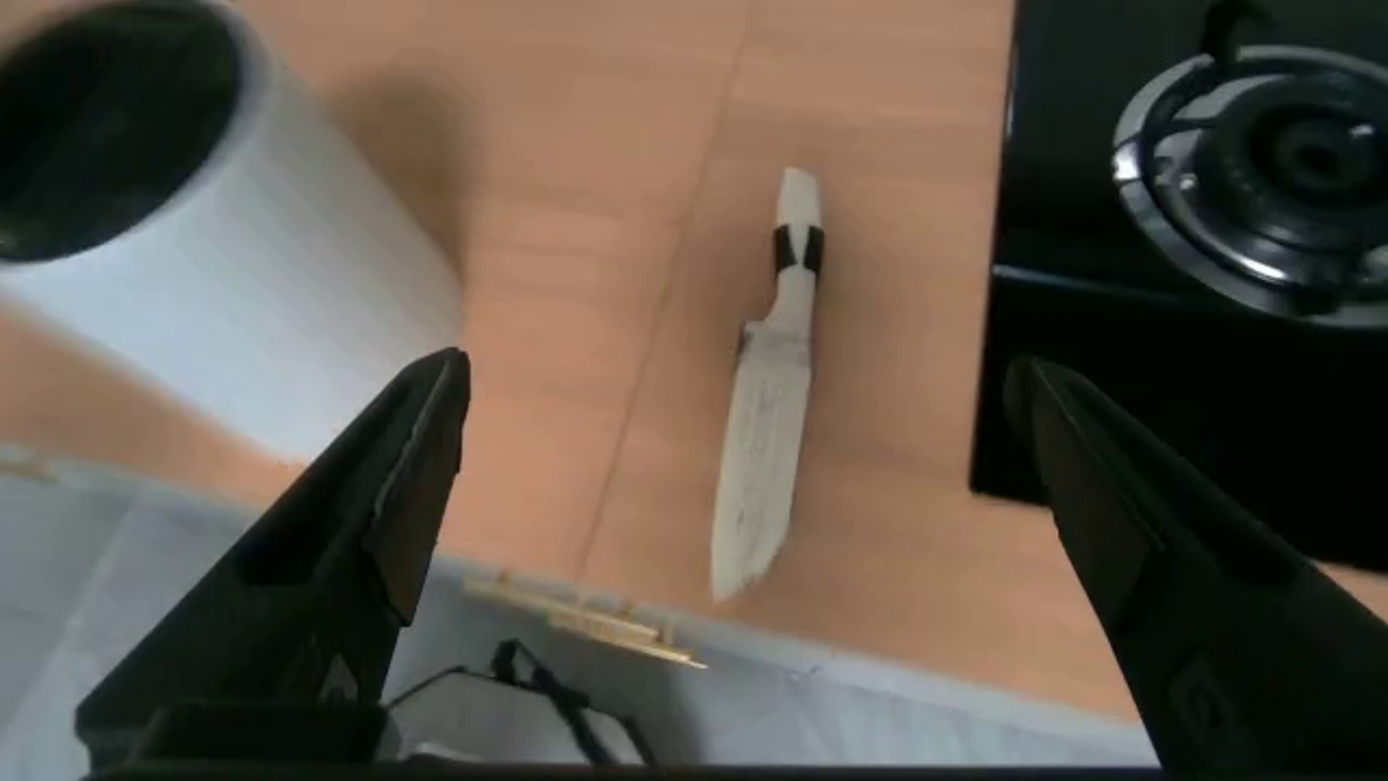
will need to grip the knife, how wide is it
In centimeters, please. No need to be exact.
Around 4cm across.

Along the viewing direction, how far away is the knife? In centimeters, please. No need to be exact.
40cm from the camera.

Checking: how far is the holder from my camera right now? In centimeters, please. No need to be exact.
Its depth is about 27cm.

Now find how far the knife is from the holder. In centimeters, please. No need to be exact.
approx 28cm

